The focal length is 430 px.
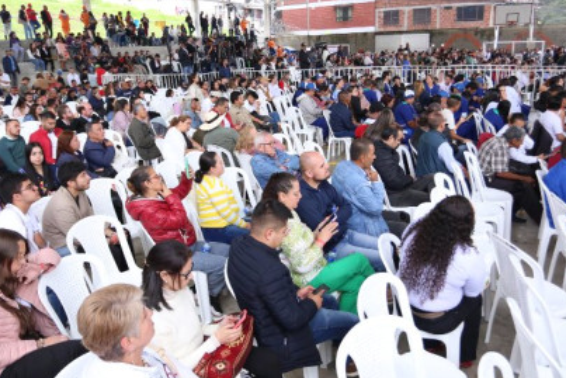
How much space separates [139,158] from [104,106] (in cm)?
327

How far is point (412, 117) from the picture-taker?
620 cm

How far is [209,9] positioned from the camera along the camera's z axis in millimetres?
30037

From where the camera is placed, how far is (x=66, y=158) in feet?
13.1

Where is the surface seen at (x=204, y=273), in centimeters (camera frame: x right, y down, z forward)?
(-50, 53, 275)

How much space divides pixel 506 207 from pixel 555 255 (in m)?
0.78

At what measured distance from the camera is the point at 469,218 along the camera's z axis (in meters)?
2.13

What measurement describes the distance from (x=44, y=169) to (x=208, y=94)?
4942 mm

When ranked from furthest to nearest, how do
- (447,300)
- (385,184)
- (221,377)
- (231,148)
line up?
(231,148)
(385,184)
(447,300)
(221,377)

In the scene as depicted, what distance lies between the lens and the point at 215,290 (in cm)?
295

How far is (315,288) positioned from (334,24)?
30082 millimetres

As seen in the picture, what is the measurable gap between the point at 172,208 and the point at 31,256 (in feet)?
2.97

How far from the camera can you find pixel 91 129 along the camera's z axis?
4.50 meters

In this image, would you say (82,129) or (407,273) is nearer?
(407,273)

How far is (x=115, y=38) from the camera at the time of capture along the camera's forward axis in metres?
16.8

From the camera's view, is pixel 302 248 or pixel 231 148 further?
pixel 231 148

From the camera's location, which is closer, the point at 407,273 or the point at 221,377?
the point at 221,377

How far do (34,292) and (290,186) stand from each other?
4.91ft

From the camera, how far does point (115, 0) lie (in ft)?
123

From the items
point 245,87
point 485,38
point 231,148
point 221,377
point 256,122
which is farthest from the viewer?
point 485,38

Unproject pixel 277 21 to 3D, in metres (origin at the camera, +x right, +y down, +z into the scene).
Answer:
(-0.45, -12.87, 32.38)

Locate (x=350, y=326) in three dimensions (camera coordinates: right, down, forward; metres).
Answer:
(0.35, 0.72, 2.31)

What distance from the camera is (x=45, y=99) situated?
7.55 meters
